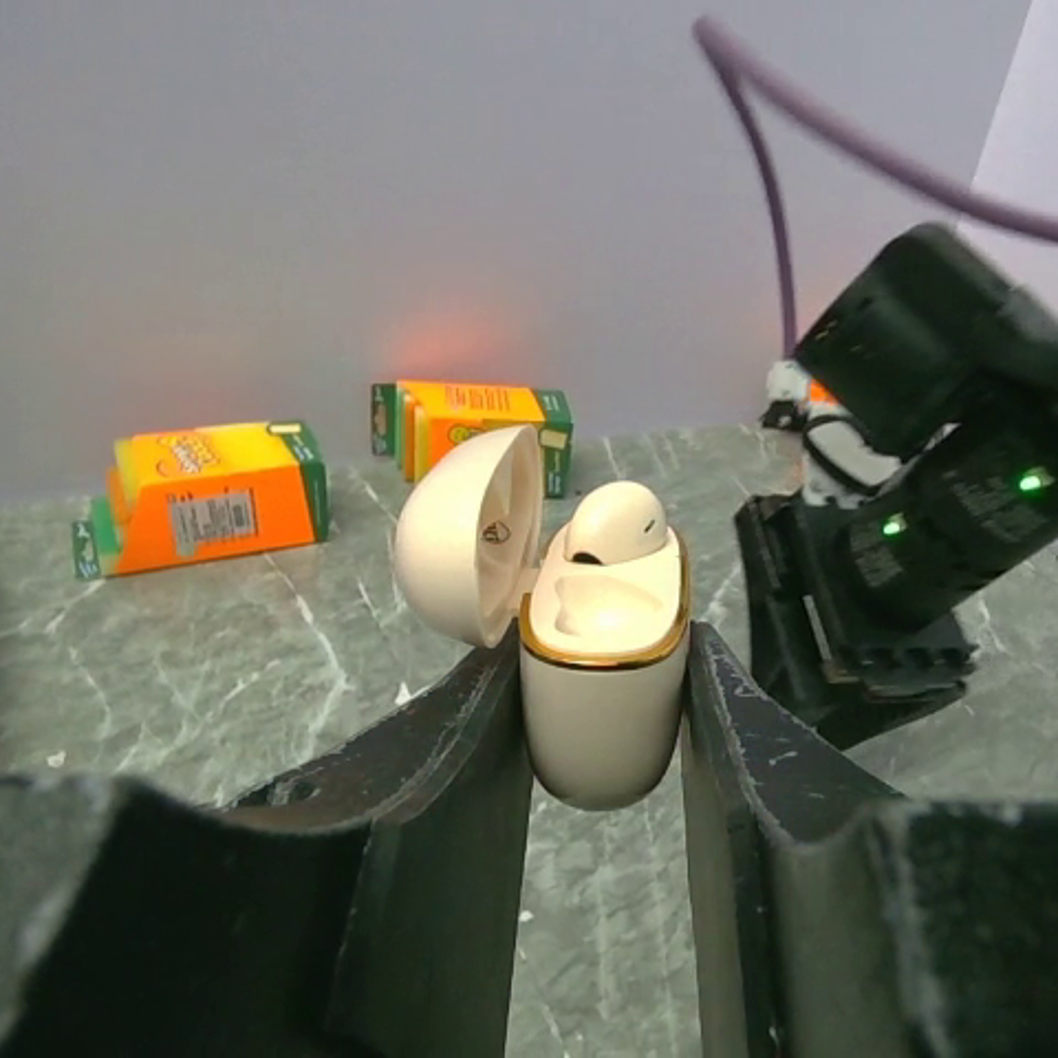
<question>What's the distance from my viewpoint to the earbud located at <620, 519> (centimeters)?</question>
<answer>around 13.4 cm</answer>
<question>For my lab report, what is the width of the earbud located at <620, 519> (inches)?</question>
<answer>around 0.6 in</answer>
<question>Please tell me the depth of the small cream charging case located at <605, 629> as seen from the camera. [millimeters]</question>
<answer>around 115 mm</answer>
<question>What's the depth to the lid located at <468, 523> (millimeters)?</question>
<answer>around 110 mm</answer>
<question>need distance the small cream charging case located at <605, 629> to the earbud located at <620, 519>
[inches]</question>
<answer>around 1.0 in</answer>
